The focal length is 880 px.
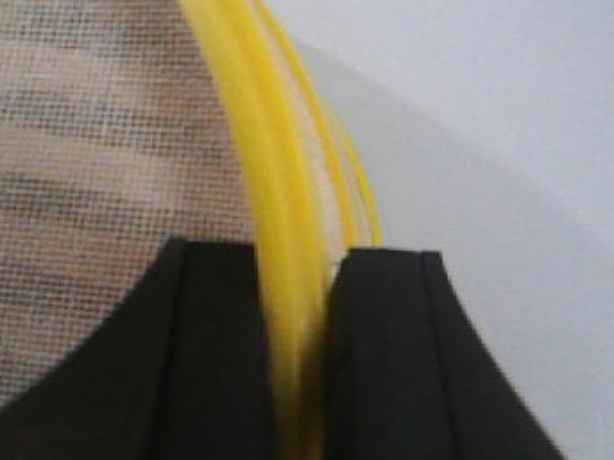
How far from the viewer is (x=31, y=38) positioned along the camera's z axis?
0.510 ft

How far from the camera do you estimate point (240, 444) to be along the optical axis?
0.081 m

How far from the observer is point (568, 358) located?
23.9 cm

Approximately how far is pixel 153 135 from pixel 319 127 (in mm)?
35

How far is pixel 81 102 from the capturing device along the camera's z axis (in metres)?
0.153

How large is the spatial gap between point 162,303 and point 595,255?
0.170 metres

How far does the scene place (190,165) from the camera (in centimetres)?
14.9

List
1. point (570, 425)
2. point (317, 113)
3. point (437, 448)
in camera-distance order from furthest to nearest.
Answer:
1. point (570, 425)
2. point (317, 113)
3. point (437, 448)

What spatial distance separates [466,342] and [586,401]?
0.155 m

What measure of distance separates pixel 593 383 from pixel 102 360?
17.9cm

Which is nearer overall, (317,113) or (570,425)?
(317,113)

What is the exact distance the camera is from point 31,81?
0.509 feet

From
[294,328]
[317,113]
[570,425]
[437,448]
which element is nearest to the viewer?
[437,448]

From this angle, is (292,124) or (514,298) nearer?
(292,124)

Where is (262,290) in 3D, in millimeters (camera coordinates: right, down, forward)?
(-5, 7, 104)

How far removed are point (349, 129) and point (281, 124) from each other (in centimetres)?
14.8

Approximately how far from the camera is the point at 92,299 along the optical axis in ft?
0.498

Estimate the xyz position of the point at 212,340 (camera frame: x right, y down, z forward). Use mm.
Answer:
(-10, 11, 94)

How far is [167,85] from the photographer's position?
0.489 feet

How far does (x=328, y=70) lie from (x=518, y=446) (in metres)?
0.185

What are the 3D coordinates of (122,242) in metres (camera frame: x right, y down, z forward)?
(-0.031, 0.002, 0.151)

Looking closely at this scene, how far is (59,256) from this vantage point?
15.3cm

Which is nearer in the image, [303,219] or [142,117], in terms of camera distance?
[303,219]
